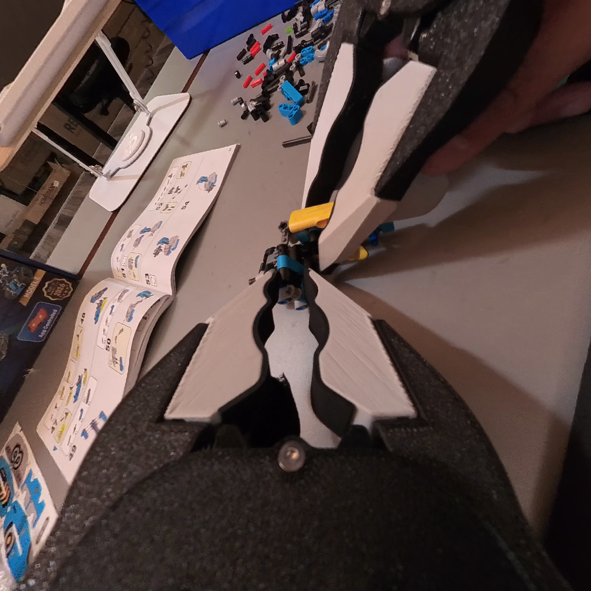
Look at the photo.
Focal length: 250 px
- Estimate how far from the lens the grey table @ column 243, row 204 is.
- approx. 24.1 cm
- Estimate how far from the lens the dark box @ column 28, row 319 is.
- approx. 32.0 cm
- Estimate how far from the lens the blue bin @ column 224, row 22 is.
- approx. 37.5 cm
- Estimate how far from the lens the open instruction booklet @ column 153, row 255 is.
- approx. 25.8 cm
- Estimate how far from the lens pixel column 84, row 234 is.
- approx. 41.2 cm
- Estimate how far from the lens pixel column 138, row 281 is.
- approx. 27.4 cm
